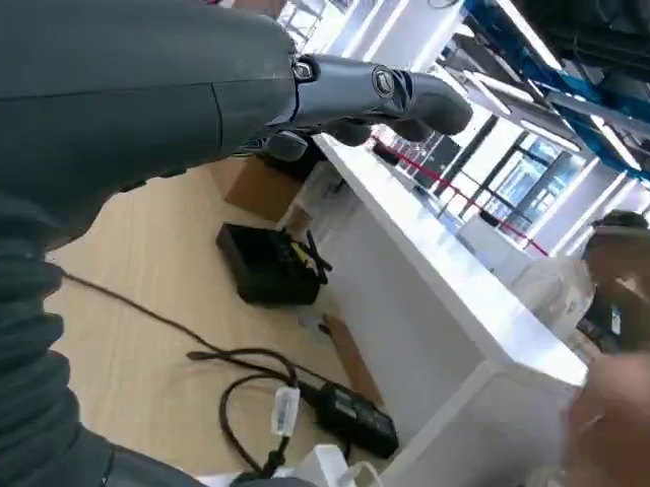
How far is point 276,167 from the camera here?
959 mm

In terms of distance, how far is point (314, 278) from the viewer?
0.76m

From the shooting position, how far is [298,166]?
0.97 m

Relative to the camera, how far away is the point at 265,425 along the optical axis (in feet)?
1.61

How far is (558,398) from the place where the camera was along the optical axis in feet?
1.18

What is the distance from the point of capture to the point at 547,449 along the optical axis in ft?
1.28
